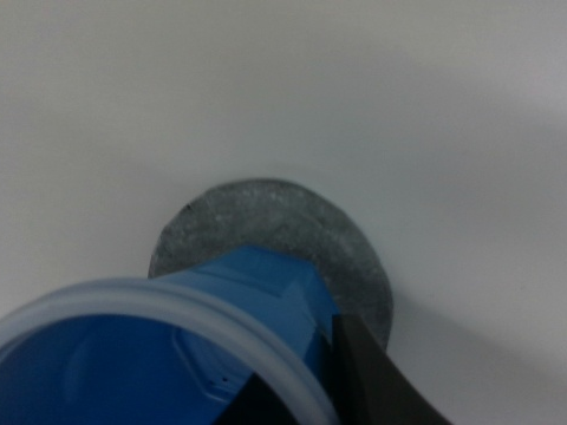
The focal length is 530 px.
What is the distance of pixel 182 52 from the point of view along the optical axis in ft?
0.60

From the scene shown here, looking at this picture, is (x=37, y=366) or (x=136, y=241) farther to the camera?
(x=136, y=241)

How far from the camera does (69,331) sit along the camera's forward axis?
0.552 ft

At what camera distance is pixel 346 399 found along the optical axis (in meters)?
0.09

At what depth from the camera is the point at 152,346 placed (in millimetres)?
175

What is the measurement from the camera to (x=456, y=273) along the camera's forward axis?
0.17 meters

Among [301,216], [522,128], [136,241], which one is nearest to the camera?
[522,128]

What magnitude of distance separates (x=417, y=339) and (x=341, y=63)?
0.09 metres

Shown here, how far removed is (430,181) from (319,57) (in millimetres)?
52

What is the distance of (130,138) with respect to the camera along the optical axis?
0.19 metres

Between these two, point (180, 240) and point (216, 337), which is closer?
point (216, 337)

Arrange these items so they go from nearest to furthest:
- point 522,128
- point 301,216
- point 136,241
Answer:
point 522,128, point 301,216, point 136,241

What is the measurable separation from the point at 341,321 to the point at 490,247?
69 millimetres

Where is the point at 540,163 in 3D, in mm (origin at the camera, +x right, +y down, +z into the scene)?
(75, -14, 153)

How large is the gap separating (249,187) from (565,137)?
0.10 m

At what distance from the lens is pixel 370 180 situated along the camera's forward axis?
0.17 meters

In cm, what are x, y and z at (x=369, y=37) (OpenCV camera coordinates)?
(2.6, -5.3, 16.2)

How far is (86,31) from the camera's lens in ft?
0.63

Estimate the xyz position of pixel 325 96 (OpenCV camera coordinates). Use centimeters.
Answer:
(1.3, -3.7, 16.9)

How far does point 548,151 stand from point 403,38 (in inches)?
2.12

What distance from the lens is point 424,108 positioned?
16.0 cm

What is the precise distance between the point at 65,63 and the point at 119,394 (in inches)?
4.60

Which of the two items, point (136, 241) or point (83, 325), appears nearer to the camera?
point (83, 325)
